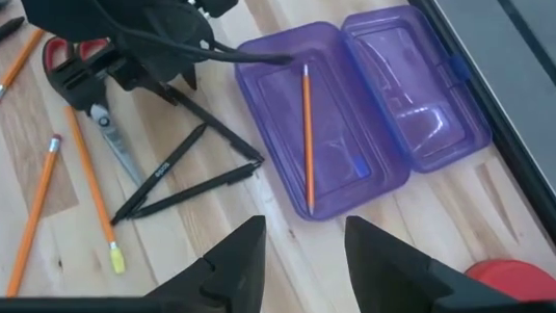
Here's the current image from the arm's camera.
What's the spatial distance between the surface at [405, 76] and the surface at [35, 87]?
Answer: 0.442 metres
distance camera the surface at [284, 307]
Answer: 0.342 metres
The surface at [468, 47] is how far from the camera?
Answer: 1.619 metres
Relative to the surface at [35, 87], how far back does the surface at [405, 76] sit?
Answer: 0.086 metres
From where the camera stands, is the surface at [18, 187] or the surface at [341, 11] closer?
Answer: the surface at [18, 187]
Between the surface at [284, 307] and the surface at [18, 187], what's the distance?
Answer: 0.296 metres
